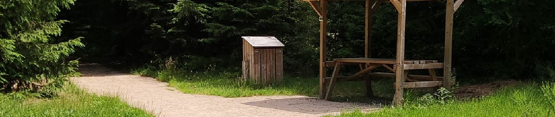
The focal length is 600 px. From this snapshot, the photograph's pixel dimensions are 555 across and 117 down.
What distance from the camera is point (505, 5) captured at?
12.0 metres

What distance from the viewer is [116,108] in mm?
7995

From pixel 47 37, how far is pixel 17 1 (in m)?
1.04

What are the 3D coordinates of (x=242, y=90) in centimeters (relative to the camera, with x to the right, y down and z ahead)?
(-72, 65, 1252)

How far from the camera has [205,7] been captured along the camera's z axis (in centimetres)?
1670

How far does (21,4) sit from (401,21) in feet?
19.2

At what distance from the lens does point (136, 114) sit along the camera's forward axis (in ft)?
25.1

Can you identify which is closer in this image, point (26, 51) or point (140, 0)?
point (26, 51)

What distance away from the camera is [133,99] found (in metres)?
11.1

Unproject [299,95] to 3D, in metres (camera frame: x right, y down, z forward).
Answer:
(0.45, 0.73, 11.97)

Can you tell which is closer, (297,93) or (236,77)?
(297,93)

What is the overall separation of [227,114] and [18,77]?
3556 mm

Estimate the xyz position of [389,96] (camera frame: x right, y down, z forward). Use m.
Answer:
(2.22, 0.76, 11.82)

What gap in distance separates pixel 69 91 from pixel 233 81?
4085mm

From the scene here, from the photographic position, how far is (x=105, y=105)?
8349 mm

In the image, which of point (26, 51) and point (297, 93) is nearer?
point (26, 51)

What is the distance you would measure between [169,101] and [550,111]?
661 cm

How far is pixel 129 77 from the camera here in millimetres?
16484

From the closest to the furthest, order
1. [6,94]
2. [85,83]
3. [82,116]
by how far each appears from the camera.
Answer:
[82,116]
[6,94]
[85,83]

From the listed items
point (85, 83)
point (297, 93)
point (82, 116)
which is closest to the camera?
point (82, 116)

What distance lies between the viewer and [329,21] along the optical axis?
16.3m

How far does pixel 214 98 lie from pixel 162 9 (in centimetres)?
665

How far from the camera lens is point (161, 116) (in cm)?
869
